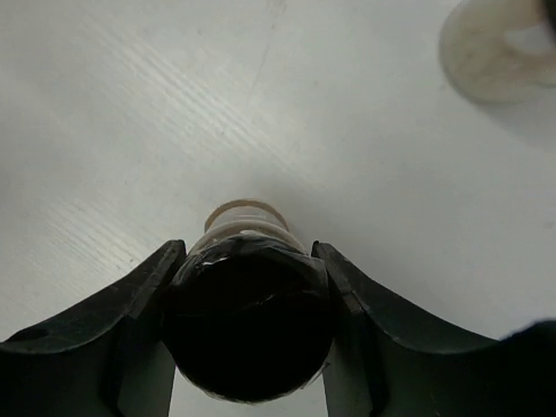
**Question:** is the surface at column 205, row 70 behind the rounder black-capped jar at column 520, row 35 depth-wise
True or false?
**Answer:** True

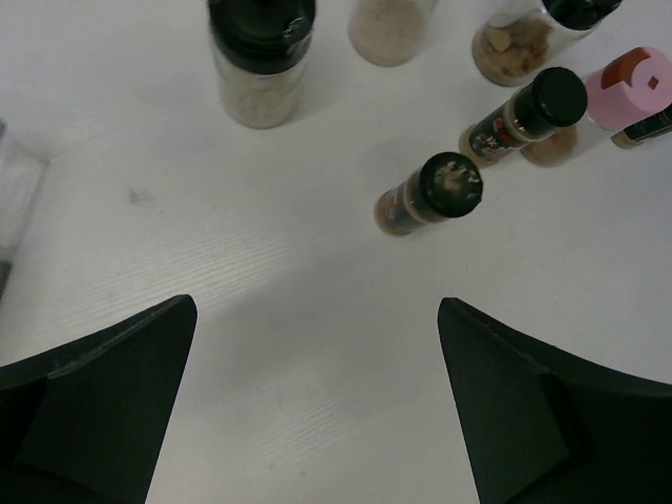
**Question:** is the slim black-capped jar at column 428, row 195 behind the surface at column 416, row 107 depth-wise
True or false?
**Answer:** False

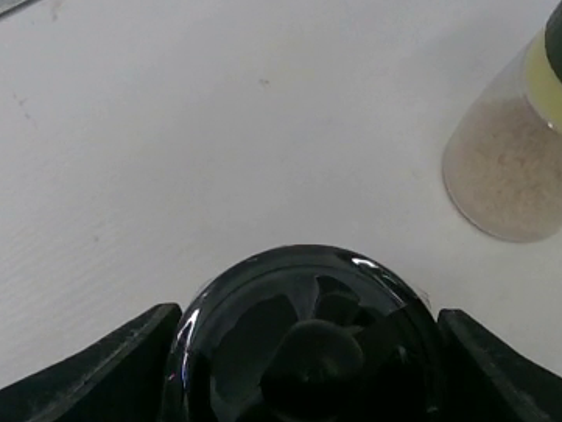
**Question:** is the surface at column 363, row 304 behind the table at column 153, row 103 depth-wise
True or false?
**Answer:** False

